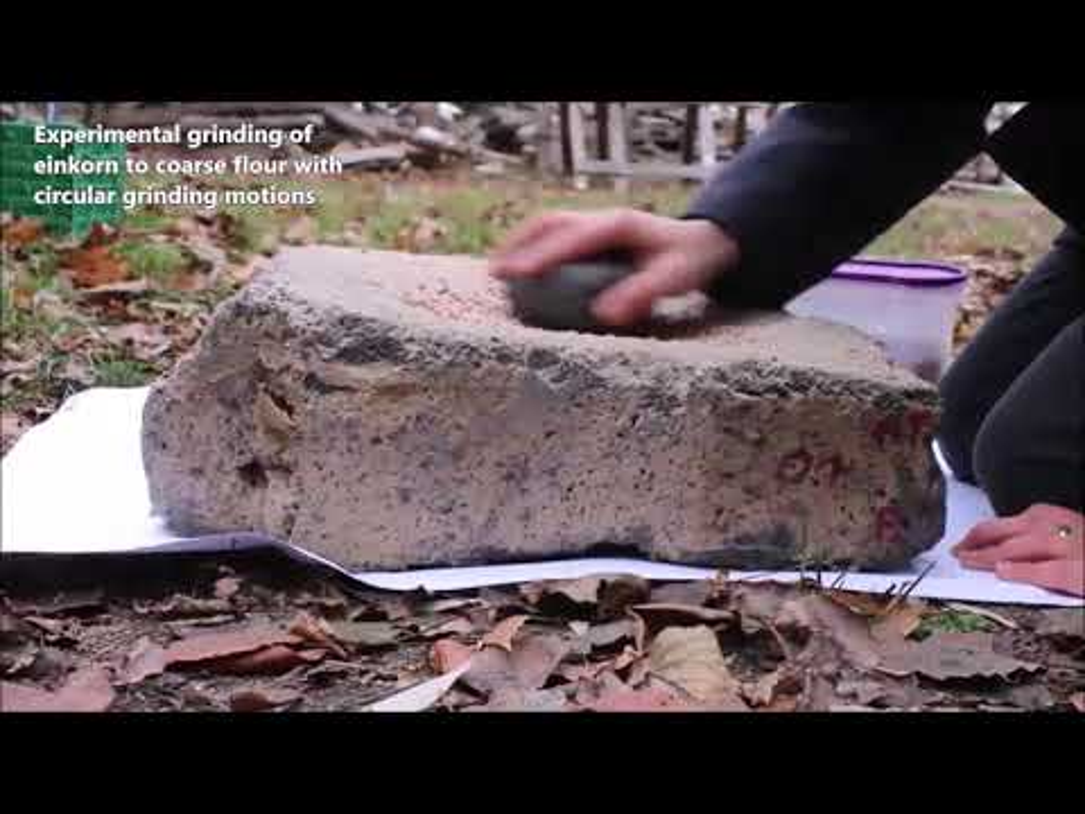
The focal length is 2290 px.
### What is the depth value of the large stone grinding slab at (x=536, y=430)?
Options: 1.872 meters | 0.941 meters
1.872 meters

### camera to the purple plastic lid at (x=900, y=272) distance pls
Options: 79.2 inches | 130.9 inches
79.2 inches

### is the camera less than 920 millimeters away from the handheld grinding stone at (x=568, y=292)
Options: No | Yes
No

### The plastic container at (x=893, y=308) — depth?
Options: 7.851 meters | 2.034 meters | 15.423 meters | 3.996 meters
2.034 meters

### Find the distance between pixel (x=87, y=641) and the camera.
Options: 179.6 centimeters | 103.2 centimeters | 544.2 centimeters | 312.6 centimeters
179.6 centimeters

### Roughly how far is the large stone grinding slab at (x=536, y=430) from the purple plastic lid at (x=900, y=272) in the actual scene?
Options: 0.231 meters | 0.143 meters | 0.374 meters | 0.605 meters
0.374 meters

